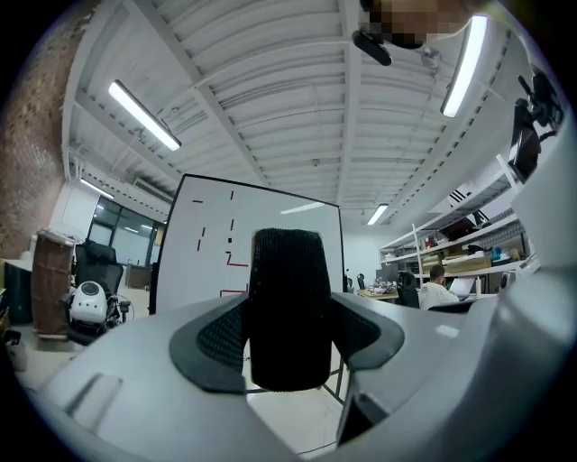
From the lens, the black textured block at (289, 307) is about 0.3 ft away.
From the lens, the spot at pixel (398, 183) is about 8.0 ft away.
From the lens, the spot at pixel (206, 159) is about 6.9 ft away.
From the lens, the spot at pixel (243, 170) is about 8.0 ft away.
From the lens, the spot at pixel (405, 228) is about 12.1 ft away.
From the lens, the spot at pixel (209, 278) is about 2.1 ft away.
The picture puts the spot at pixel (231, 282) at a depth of 2.3 ft.
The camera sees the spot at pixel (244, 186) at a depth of 2.9 ft.
